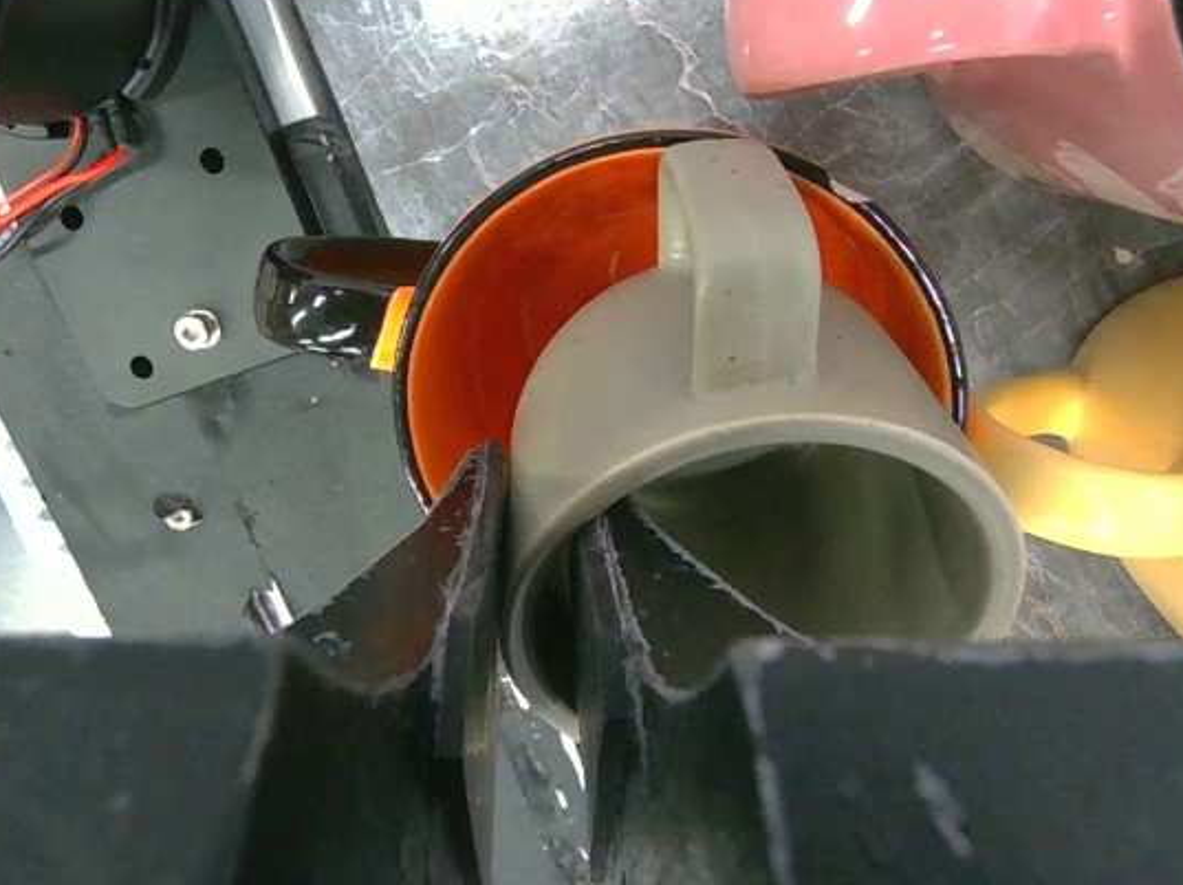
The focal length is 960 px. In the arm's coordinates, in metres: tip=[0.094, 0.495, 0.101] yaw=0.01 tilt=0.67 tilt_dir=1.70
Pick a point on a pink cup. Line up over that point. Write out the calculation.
Pink cup: at (1181, 3)
Spot straight below the gripper: (578, 348)
Offset right in the picture ≈ 0.071 m
Offset up in the picture ≈ 0.063 m
Picture right, in the arm's axes = (cos(yaw), sin(yaw)) = (cos(0.01), sin(0.01)) = (1.000, 0.010)
Picture up, in the arm's axes = (-sin(yaw), cos(yaw)) = (-0.010, 1.000)
Move = offset right × picture right + offset up × picture up = 0.071 × (1.000, 0.010) + 0.063 × (-0.010, 1.000) = (0.070, 0.064) m
New position = tip + move = (0.094, 0.495) + (0.070, 0.064) = (0.164, 0.559) m
Distance to move = √(0.070² + 0.064²) = 0.095 m
Lined up already (within 0.02 m)? 0.095 ≥ 0.02, so no
